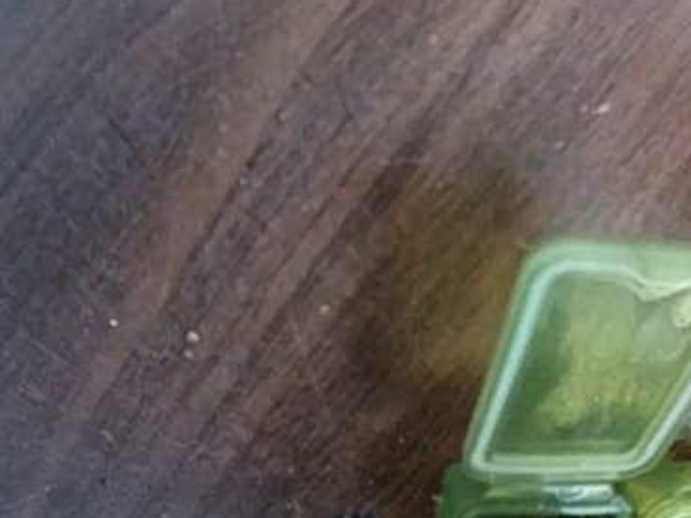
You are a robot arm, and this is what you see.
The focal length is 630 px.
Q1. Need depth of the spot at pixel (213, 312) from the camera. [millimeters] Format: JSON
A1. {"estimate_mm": 104}

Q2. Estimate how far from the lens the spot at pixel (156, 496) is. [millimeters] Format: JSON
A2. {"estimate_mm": 108}

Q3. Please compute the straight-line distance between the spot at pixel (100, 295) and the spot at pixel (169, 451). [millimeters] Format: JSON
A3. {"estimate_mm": 29}

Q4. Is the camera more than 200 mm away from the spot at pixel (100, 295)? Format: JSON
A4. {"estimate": false}

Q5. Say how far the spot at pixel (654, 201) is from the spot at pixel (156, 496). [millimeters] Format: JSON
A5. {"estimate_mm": 102}

